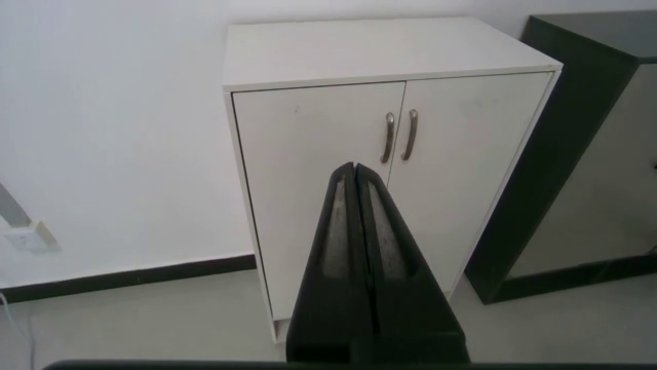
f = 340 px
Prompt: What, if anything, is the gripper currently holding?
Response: Nothing

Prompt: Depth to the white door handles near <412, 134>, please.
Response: Roughly 20.9 inches

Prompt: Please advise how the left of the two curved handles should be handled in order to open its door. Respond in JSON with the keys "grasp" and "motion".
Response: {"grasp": "close the fingers around the middle of the handle from either side", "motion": "pull gently outward and follow the arc of the door as it swings"}

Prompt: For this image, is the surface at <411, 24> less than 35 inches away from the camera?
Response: Yes

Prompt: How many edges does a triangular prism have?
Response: A triangular prism has nine edges.

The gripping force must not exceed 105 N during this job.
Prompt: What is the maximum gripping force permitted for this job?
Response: 105 N

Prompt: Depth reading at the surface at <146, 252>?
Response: Roughly 38.8 inches

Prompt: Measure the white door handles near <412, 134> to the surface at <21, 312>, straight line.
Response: Roughly 47.7 inches

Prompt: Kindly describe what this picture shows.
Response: A dark two-fingered gripper is positioned in front of a white two-door cabinet against a white wall, with a dark-framed piece of furniture to the right.

